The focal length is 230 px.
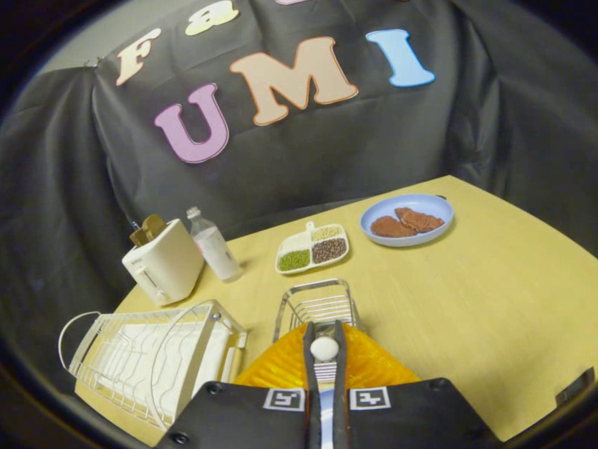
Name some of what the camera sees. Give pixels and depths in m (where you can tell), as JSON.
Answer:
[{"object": "orange ribbed plate", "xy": [286, 369], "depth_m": 0.087}, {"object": "clear bottle", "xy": [214, 252]}, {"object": "small wire basket", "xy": [317, 303]}, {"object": "white toaster", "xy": [164, 262], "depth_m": 0.495}, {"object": "white spoon", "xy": [324, 348], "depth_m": 0.101}, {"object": "white wire dish rack", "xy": [150, 358]}]

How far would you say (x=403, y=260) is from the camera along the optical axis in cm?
37.8

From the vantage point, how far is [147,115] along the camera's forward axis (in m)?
0.774

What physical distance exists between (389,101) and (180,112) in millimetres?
797

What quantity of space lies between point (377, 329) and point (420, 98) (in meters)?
0.815

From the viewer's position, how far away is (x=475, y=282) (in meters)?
0.260

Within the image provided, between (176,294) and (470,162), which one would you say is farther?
(470,162)

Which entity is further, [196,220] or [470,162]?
[470,162]

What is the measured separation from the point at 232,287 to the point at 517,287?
0.560 metres

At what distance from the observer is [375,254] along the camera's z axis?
0.428 metres

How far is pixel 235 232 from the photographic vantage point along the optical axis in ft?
3.162

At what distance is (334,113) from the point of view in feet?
2.330

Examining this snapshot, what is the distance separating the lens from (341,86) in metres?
0.664

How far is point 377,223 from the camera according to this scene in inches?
19.94

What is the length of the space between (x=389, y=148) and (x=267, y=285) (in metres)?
0.631

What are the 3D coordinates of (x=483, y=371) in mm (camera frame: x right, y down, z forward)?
(192, 182, 141)

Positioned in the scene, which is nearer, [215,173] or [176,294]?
[176,294]

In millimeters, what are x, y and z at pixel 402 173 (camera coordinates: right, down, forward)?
(354, -210, 745)
